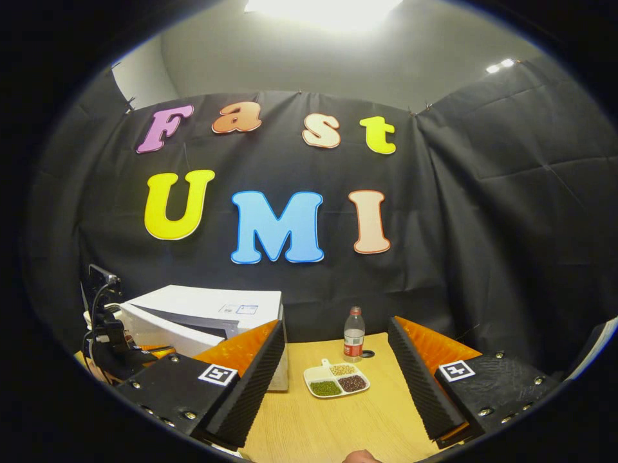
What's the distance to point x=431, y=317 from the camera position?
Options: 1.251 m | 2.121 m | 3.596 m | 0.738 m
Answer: 0.738 m
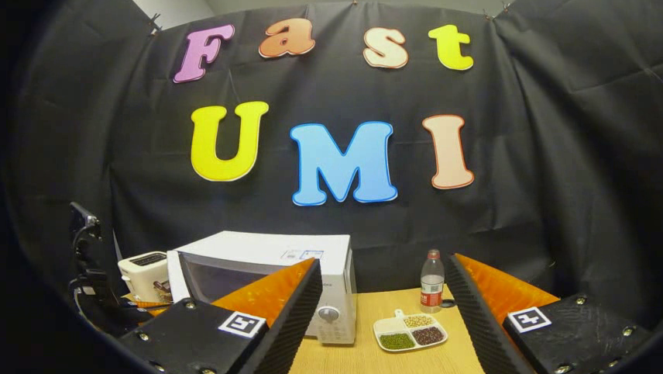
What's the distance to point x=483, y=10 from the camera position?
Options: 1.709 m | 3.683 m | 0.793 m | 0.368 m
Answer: 0.793 m
